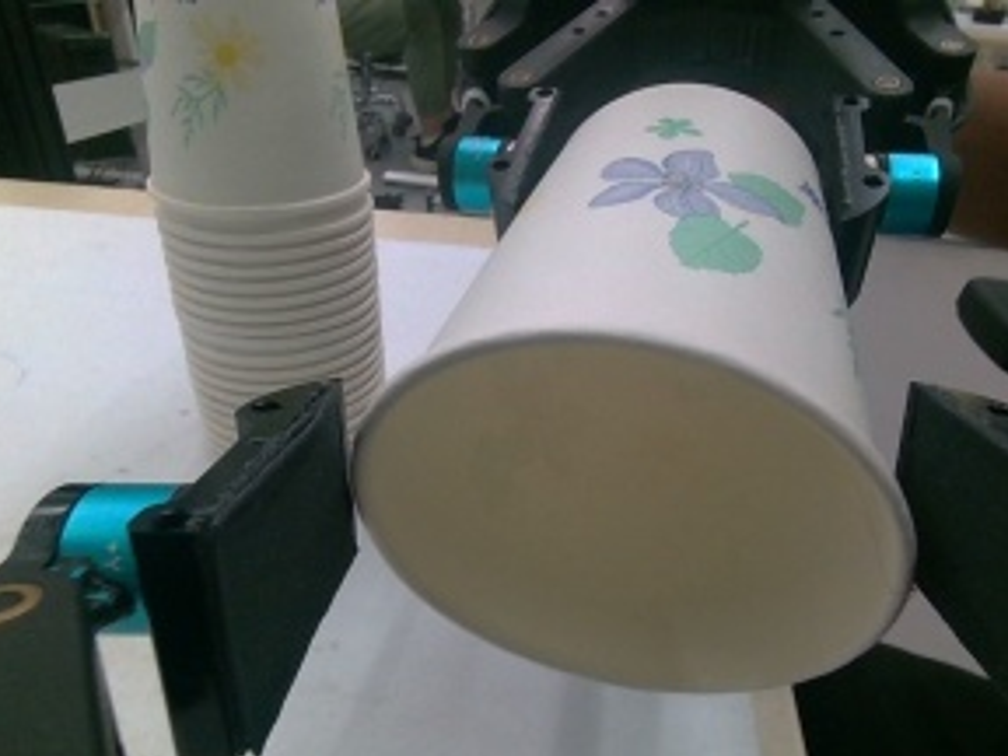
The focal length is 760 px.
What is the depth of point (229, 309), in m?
0.248
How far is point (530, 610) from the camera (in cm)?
11.3
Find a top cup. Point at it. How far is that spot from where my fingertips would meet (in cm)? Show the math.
Where the fingertips would meet: at (618, 469), depth ~ 11.4 cm
Top cup: at (250, 131), depth ~ 22.2 cm
Ahead = object depth - fingertip depth = 22.2 - 11.4 = 10.8 cm
Right of the fingertips ~ -9.8 cm
Down from the fingertips ~ -9.2 cm
Distance = sqrt(ahead**2 + right**2 + down**2) = sqrt(10.8**2 + (-9.8)**2 + (-9.2)**2) = 17.2 cm
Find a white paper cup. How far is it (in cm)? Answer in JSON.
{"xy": [631, 498], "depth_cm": 9.7}
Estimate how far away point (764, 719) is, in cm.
21.0
